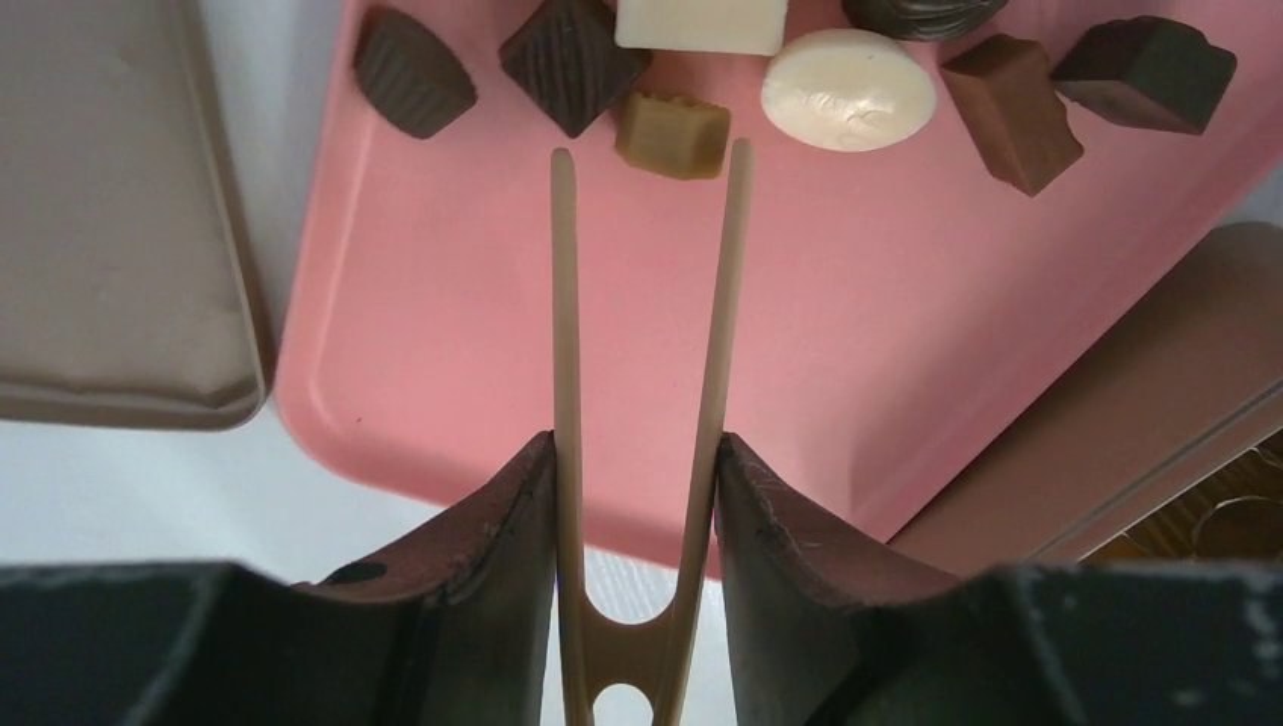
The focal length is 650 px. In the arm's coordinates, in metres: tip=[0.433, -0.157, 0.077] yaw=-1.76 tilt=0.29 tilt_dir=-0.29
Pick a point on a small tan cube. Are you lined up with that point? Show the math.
Small tan cube: at (674, 132)
Spot straight below the gripper: (633, 312)
Offset right in the image: about 0.010 m
Offset up in the image: about 0.059 m
Image right, in the arm's axes = (cos(yaw), sin(yaw)) = (cos(-1.76), sin(-1.76)) = (-0.188, -0.982)
Image up, in the arm's axes = (-sin(yaw), cos(yaw)) = (0.982, -0.188)
Move = offset right * image right + offset up * image up = 0.010 * (-0.188, -0.982) + 0.059 * (0.982, -0.188) = (0.056, -0.021) m
New position = tip + move = (0.433, -0.157) + (0.056, -0.021) = (0.489, -0.178) m
Distance to move = sqrt(0.056^2 + (-0.021)^2) = 0.060 m
Lined up (within 0.02 m)? 0.060 >= 0.02, so no
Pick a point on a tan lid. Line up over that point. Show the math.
Tan lid: at (108, 226)
Spot straight below the gripper: (633, 312)
Offset right in the image: about -0.144 m
Offset up in the image: about 0.031 m
Image right, in the arm's axes = (cos(yaw), sin(yaw)) = (cos(-1.76), sin(-1.76)) = (-0.188, -0.982)
Image up, in the arm's axes = (-sin(yaw), cos(yaw)) = (0.982, -0.188)
Move = offset right * image right + offset up * image up = -0.144 * (-0.188, -0.982) + 0.031 * (0.982, -0.188) = (0.058, 0.136) m
New position = tip + move = (0.433, -0.157) + (0.058, 0.136) = (0.491, -0.021) m
Distance to move = sqrt(0.058^2 + 0.136^2) = 0.148 m
Lined up before moving (within 0.02 m)? 0.148 >= 0.02, so no
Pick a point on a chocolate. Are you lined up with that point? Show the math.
Chocolate: at (843, 89)
Spot straight below the gripper: (633, 312)
Offset right in the image: about 0.048 m
Offset up in the image: about 0.067 m
Image right, in the arm's axes = (cos(yaw), sin(yaw)) = (cos(-1.76), sin(-1.76)) = (-0.188, -0.982)
Image up, in the arm's axes = (-sin(yaw), cos(yaw)) = (0.982, -0.188)
Move = offset right * image right + offset up * image up = 0.048 * (-0.188, -0.982) + 0.067 * (0.982, -0.188) = (0.057, -0.060) m
New position = tip + move = (0.433, -0.157) + (0.057, -0.060) = (0.490, -0.217) m
Distance to move = sqrt(0.057^2 + (-0.060)^2) = 0.083 m
Lined up (within 0.02 m)? 0.083 >= 0.02, so no
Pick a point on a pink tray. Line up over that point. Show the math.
Pink tray: at (846, 333)
Spot straight below the gripper: (633, 312)
Offset right in the image: about 0.067 m
Offset up in the image: about -0.010 m
Image right, in the arm's axes = (cos(yaw), sin(yaw)) = (cos(-1.76), sin(-1.76)) = (-0.188, -0.982)
Image up, in the arm's axes = (-sin(yaw), cos(yaw)) = (0.982, -0.188)
Move = offset right * image right + offset up * image up = 0.067 * (-0.188, -0.982) + (-0.010) * (0.982, -0.188) = (-0.022, -0.064) m
New position = tip + move = (0.433, -0.157) + (-0.022, -0.064) = (0.411, -0.221) m
Distance to move = sqrt((-0.022)^2 + (-0.064)^2) = 0.068 m
Lined up before moving (within 0.02 m)? 0.068 >= 0.02, so no
